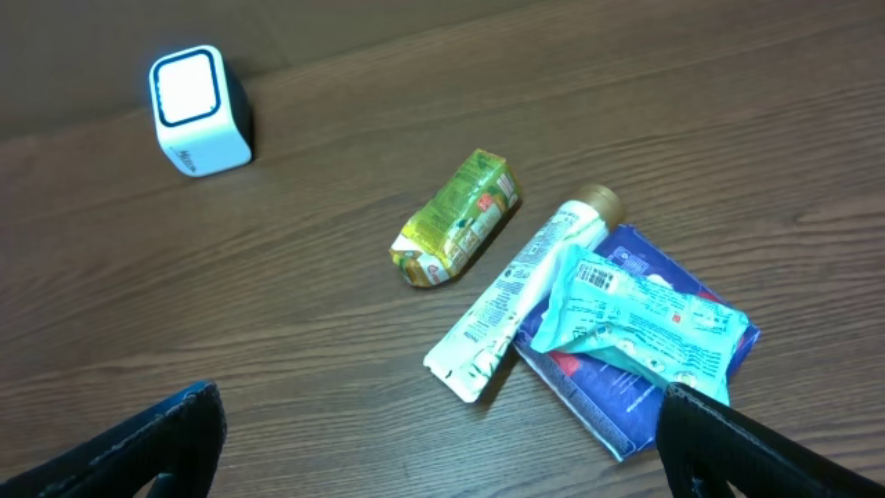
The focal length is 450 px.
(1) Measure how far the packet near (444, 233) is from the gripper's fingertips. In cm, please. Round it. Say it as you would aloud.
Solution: Thirty centimetres.
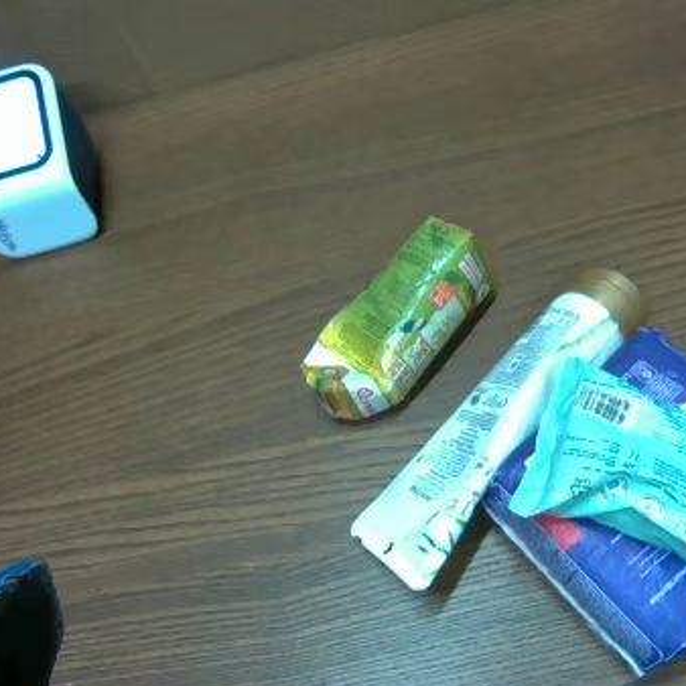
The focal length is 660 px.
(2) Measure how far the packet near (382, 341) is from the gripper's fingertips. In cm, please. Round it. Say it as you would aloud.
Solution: Thirty centimetres.
